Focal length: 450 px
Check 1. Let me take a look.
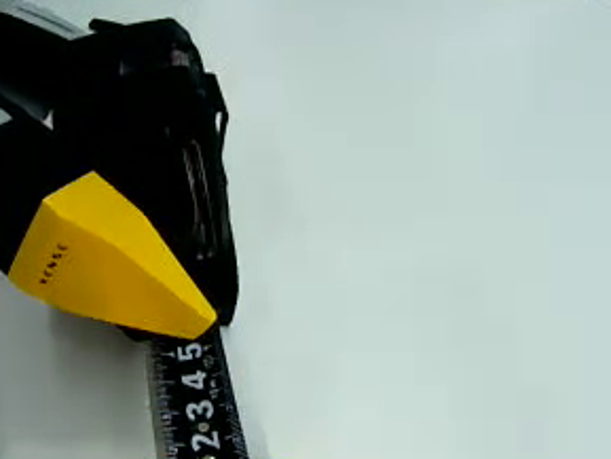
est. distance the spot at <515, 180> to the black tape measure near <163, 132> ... 16.7 centimeters
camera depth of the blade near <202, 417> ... 10.8 centimeters
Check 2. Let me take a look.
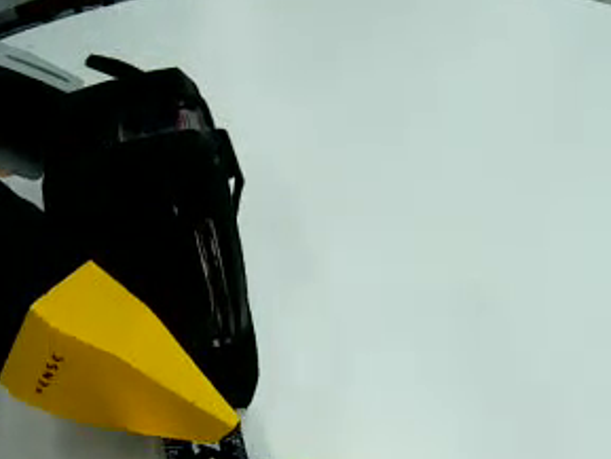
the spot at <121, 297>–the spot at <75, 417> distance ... 2.9 centimeters
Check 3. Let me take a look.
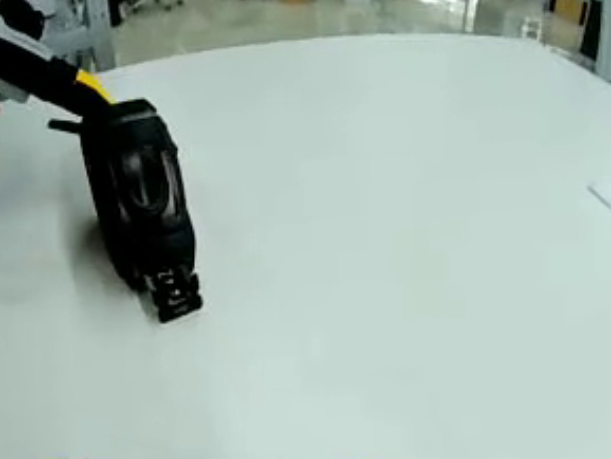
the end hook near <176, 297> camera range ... 21.7 centimeters
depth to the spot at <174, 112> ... 38.0 centimeters
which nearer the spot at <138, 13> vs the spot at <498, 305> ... the spot at <498, 305>
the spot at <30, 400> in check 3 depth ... 16.8 centimeters
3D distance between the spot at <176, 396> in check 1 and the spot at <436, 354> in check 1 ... 9.0 centimeters
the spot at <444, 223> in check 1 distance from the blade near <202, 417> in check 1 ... 12.6 centimeters
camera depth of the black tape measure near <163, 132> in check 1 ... 12.0 centimeters
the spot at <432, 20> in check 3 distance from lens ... 349.4 centimeters
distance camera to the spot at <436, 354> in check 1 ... 15.0 centimeters
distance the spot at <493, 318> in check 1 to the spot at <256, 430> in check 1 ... 9.7 centimeters
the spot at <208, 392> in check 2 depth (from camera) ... 9.4 centimeters
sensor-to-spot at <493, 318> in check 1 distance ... 16.0 centimeters
